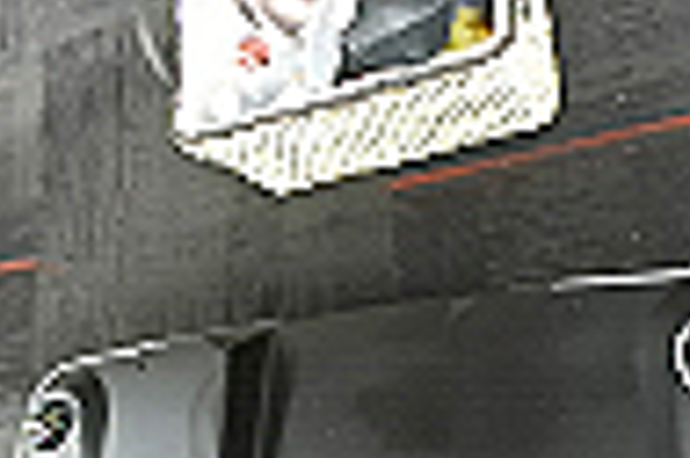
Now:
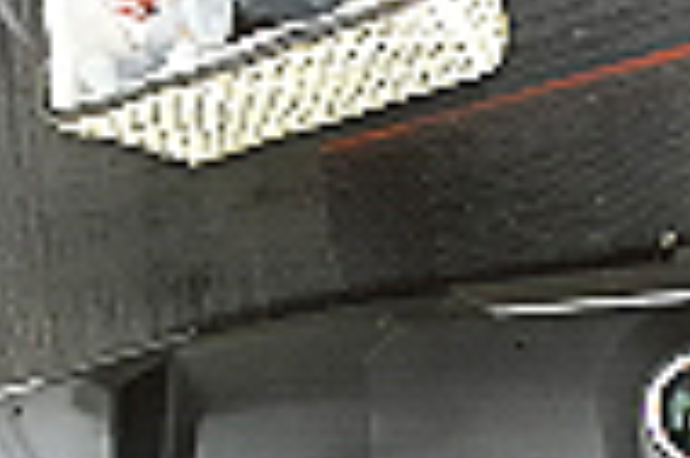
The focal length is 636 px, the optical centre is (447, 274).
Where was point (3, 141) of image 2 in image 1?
[108, 170]
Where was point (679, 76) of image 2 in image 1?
out of view
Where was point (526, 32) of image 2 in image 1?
[576, 95]
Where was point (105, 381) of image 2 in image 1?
[218, 342]
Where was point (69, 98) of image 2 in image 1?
[192, 125]
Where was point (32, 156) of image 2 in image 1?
[133, 183]
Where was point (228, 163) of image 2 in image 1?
[312, 193]
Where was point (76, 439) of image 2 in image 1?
[191, 389]
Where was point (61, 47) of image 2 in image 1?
[193, 83]
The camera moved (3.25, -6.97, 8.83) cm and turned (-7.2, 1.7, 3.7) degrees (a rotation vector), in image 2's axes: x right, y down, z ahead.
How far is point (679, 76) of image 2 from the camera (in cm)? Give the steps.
Match in image 1: out of view, so can't triangulate
Estimated depth ≈ 55.1 cm
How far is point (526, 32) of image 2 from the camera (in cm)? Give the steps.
Match in image 1: (576, 95)
Lens distortion: small
Corrected for the turn = (576, 95) rotated by (7.2, -1.7, -3.7) degrees = (547, -1)
Shift in y = -1 − 32 = -33 px
Pixels from centre = -1 − 274 = -275 px
Depth = (focal length × move down − pixels from centre × move ahead) ÷ shift = (636 × (-6.97) − (-275) × 8.83) ÷ (-33) = (-4432.92 − (-2428.25)) ÷ (-33) = -2004.67 ÷ (-33) = 60.7 cm
